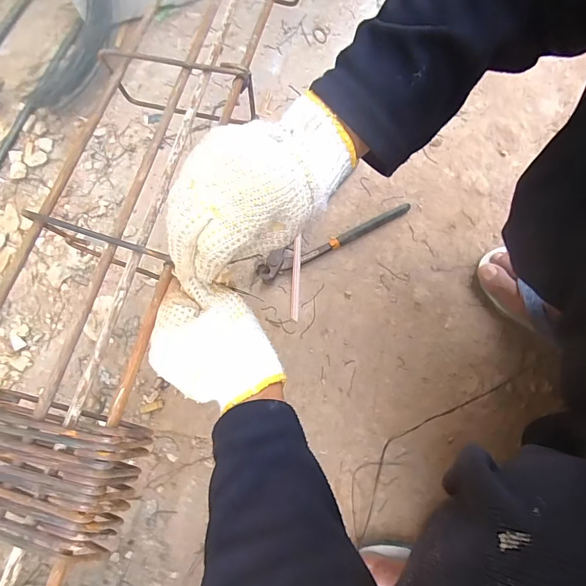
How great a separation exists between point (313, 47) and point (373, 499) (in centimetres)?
66.5

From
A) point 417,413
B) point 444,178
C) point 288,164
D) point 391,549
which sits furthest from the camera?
point 444,178

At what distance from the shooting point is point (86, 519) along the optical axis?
246mm

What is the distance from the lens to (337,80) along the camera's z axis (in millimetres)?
253

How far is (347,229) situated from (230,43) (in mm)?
388

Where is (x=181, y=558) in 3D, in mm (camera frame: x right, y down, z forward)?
(-119, 282, 416)

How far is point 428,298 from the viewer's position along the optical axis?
50.8 cm

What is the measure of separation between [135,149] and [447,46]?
488mm

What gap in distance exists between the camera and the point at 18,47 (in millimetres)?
663

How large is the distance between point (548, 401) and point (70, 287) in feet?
2.008

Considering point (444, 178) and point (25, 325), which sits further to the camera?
point (444, 178)

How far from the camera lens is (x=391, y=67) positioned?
240mm

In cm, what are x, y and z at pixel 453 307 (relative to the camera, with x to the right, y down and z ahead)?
(20.7, 1.9, 50.5)

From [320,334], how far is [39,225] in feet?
1.038

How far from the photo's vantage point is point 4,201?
56.0 cm

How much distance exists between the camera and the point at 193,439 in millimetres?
459

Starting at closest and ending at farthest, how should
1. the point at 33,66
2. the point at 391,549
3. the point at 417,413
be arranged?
the point at 391,549 < the point at 417,413 < the point at 33,66

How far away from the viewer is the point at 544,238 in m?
0.262

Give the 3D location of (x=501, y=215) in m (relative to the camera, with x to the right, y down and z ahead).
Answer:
(0.287, -0.107, 0.541)

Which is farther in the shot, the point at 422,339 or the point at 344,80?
the point at 422,339

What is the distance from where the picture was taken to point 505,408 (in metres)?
0.467

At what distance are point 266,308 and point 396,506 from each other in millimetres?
272

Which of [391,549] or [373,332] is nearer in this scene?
[391,549]
